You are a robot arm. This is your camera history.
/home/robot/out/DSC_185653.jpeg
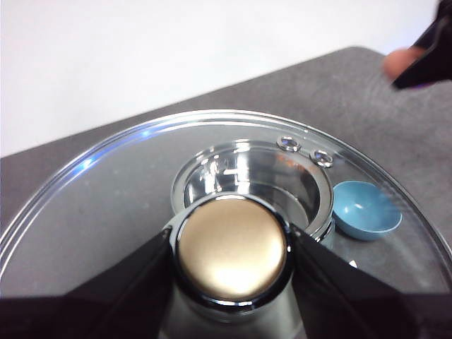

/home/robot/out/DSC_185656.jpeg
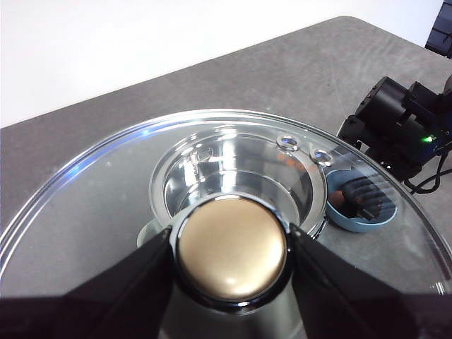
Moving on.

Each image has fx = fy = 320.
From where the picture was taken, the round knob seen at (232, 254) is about 10 cm away.
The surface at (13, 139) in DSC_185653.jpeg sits 77 cm from the camera.
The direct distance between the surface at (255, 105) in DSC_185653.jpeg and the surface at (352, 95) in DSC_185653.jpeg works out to 27 cm.
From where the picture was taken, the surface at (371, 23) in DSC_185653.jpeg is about 114 cm away.
